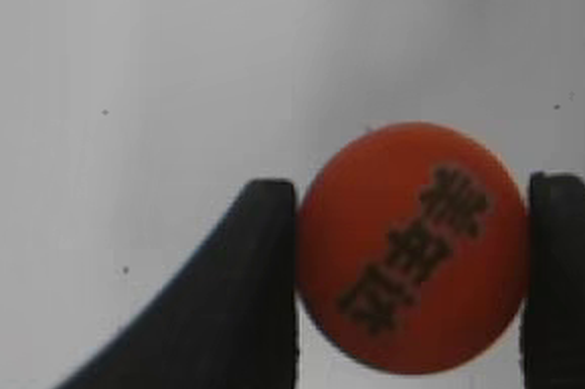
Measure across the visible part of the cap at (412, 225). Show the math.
Physical size ≈ 3.0 cm
Edges: (412, 124), (412, 375)
Size in pixels = 375 − 124 = 251 px
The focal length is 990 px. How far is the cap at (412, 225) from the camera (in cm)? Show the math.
Distance = focal length × physical size ÷ size in pixels = 990 × 3.0 ÷ 251 = 11.8 cm
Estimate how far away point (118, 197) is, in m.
0.184
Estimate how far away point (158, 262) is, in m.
0.183
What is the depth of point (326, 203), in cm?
11.9
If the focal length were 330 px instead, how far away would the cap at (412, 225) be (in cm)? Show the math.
Distance = focal length × physical size ÷ size in pixels = 330 × 3.0 ÷ 251 = 3.9 cm
